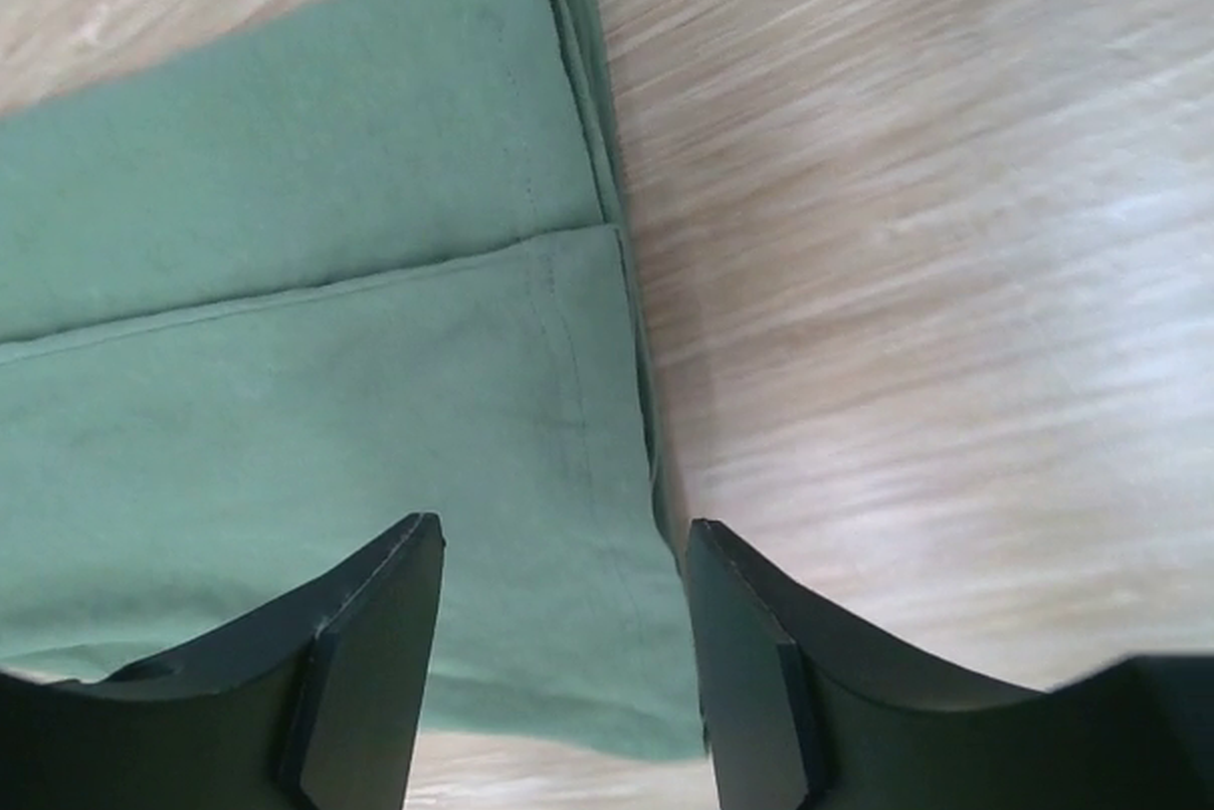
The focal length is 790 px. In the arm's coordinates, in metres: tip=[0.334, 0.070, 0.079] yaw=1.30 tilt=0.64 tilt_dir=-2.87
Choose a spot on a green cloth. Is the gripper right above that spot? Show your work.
Green cloth: pixel (278, 292)
Where the gripper would land: (650, 431)
Offset right in the image ≈ -0.115 m
Offset up in the image ≈ 0.029 m
Image right, in the arm's axes = (cos(yaw), sin(yaw)) = (cos(1.30), sin(1.30)) = (0.267, 0.964)
Image up, in the arm's axes = (-sin(yaw), cos(yaw)) = (-0.964, 0.267)
Move = offset right × image right + offset up × image up = -0.115 × (0.267, 0.964) + 0.029 × (-0.964, 0.267) = (-0.059, -0.103) m
Goal = tip + move = (0.334, 0.070) + (-0.059, -0.103) = (0.275, -0.033) m
Length of the move = √((-0.059)² + (-0.103)²) = 0.119 m
Lined up (within 0.02 m)? 0.119 ≥ 0.02, so no
